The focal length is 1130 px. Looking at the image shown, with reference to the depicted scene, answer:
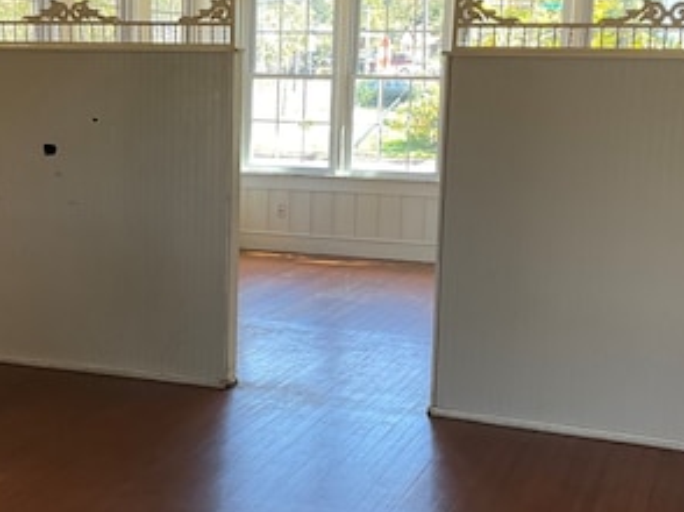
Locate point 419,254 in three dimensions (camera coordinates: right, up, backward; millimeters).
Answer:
(595, 9, -8816)

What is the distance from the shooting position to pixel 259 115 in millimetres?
9266

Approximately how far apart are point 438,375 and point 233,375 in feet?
3.35

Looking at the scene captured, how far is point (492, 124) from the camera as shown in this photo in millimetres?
4701

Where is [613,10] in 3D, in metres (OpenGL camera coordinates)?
(1.96, 1.79, -8.44)

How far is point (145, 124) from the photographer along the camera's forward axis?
17.2 feet

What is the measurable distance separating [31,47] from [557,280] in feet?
8.81

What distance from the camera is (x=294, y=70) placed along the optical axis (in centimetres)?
914

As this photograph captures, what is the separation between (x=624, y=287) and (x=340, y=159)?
4625mm

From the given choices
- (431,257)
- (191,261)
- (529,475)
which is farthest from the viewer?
(431,257)

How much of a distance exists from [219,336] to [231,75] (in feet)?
3.95

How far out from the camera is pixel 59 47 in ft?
17.4

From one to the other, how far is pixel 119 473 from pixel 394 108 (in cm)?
535

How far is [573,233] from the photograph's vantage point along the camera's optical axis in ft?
15.3

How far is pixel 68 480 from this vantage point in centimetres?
397

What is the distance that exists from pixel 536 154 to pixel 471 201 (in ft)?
1.07

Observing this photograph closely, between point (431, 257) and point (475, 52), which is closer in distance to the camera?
point (475, 52)

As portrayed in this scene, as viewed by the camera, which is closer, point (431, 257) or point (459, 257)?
point (459, 257)

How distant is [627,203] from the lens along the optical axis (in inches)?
181

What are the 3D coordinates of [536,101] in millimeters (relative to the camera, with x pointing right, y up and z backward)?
(777, 625, -4638)

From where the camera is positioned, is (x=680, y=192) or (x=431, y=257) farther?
(x=431, y=257)

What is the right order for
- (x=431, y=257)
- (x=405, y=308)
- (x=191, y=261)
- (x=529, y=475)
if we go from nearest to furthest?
1. (x=529, y=475)
2. (x=191, y=261)
3. (x=405, y=308)
4. (x=431, y=257)

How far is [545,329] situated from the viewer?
475cm
